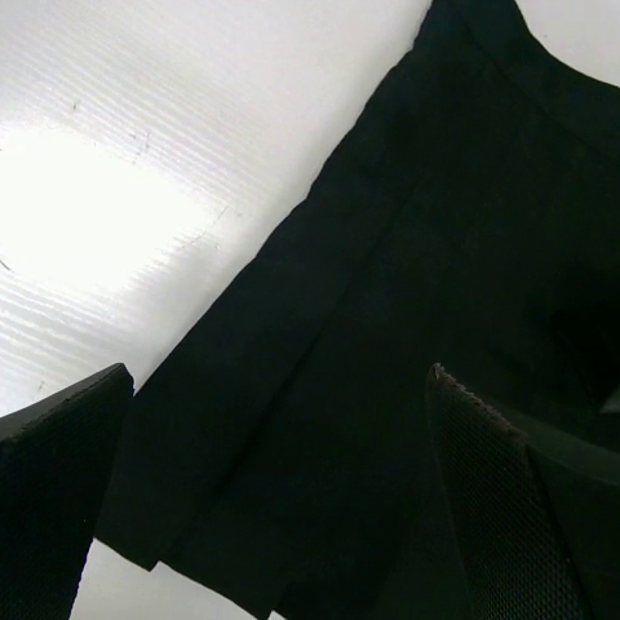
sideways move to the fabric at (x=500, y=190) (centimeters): right 13.3
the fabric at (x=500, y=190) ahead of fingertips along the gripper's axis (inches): 7.1
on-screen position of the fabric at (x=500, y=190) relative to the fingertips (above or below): above
